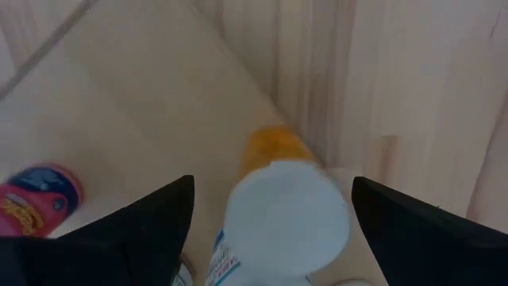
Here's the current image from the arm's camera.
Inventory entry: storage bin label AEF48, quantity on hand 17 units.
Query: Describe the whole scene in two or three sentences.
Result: Two dark gripper fingers are on either side of an orange bottle with a white top, seen from above. A pink and blue rounded object sits at the left edge. Beneath them are a plain tan surface and a pale wooden surface with visible grain.
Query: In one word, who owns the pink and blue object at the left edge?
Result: Unknown
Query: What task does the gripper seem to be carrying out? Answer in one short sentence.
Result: It seems to be grasping or handling a bottle.
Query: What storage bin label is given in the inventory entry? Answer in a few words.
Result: AEF48
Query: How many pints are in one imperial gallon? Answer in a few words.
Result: Eight pints
